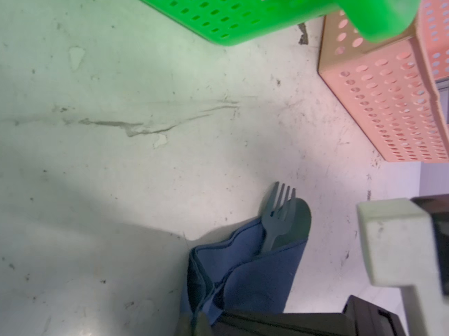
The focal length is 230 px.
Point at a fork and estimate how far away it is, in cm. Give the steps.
Location: (277, 217)
Opposite edges: (264, 252), (289, 186)
Span in the image = √((289 - 264)² + (252 - 186)²) = 71 px
Physical span ≈ 6.3 cm
Distance from the camera = focal length × physical span / span in the image = 230 × 6.3 / 71 = 20.4 cm
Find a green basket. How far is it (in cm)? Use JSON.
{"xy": [229, 18], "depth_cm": 12.7}
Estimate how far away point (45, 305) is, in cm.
10.4
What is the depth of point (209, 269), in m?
0.156
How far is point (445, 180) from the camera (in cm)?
57.6
